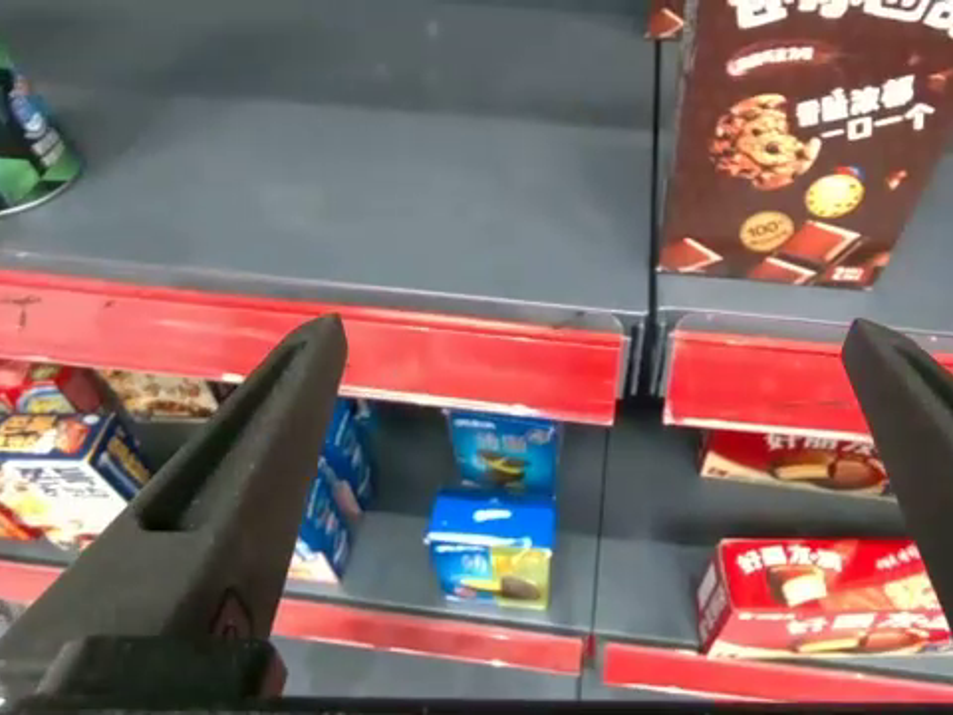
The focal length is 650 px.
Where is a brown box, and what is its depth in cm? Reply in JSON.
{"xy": [826, 82], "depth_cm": 20.4}
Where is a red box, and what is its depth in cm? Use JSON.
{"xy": [801, 596], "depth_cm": 48.8}
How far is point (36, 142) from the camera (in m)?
0.294
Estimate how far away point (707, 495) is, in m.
0.648
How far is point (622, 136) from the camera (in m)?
0.343
